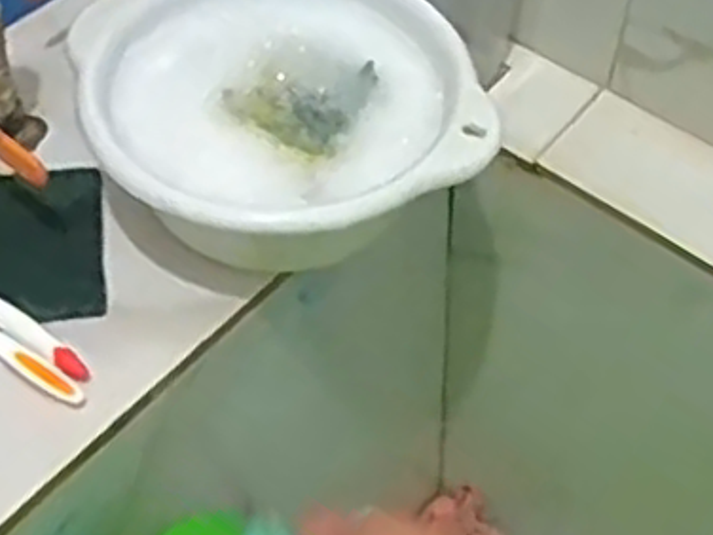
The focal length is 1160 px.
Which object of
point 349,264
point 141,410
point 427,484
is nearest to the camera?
point 141,410

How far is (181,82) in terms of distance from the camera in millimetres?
618

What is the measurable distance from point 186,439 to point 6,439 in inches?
3.85

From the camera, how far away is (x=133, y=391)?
0.577 m

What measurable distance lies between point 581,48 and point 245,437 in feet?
1.033

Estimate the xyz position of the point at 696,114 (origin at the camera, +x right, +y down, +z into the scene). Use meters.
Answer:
(0.208, -0.093, 0.694)

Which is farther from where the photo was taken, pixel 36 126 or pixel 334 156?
pixel 36 126

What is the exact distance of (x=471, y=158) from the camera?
579 mm

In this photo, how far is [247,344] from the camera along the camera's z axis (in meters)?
0.634

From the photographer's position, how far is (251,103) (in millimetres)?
624

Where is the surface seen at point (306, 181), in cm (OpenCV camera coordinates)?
(-2.6, -4.5, 60.0)

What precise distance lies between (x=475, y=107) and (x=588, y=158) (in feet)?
0.415

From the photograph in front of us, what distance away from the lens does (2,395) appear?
575mm

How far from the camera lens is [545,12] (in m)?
0.721

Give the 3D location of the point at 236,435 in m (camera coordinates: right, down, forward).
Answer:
(-0.067, 0.094, 0.657)

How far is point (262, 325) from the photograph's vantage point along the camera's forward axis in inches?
25.05

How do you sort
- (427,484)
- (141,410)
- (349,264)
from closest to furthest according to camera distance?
1. (141,410)
2. (349,264)
3. (427,484)

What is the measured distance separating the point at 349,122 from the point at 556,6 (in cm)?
17.6

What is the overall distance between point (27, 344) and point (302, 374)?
171 mm

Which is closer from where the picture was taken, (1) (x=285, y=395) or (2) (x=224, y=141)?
(2) (x=224, y=141)

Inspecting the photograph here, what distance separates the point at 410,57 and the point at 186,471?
0.257 m

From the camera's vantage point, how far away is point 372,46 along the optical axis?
64.5cm

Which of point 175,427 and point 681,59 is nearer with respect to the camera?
point 175,427
